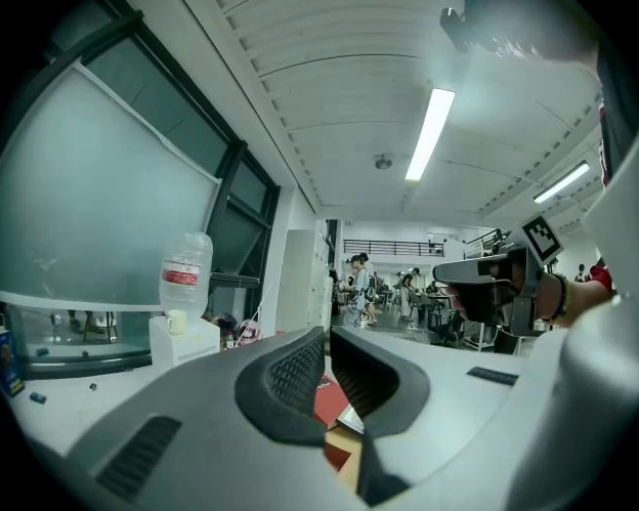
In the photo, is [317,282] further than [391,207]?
No

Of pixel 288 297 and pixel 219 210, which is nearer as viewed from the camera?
pixel 219 210

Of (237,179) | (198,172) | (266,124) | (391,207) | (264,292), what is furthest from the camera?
(391,207)

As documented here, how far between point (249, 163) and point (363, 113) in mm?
1408

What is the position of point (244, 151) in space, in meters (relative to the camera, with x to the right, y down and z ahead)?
(-0.821, -1.130, 1.398)

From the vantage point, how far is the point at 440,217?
260.4 centimetres

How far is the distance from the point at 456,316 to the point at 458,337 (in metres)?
0.34

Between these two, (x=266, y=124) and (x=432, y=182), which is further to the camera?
(x=432, y=182)

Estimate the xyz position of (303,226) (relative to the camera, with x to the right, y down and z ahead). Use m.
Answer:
(-0.279, -0.504, 2.678)

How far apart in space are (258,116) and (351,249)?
4.01 meters

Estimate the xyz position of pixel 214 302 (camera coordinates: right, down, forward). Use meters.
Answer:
(-1.315, 0.592, 1.695)

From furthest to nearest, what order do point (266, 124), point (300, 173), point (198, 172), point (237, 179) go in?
point (300, 173)
point (237, 179)
point (266, 124)
point (198, 172)

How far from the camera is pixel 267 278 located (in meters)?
1.97

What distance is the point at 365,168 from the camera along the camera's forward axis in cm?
202.3

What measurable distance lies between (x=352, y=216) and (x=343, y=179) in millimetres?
904

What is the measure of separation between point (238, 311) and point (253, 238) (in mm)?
1029

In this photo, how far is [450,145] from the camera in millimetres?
1252

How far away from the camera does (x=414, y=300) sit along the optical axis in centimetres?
356.8

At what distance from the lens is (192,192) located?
101.8 cm

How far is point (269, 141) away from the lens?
4.717 ft

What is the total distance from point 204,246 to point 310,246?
1.35 m

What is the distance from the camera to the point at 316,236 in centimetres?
202.2

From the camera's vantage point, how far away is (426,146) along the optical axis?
1.13 meters
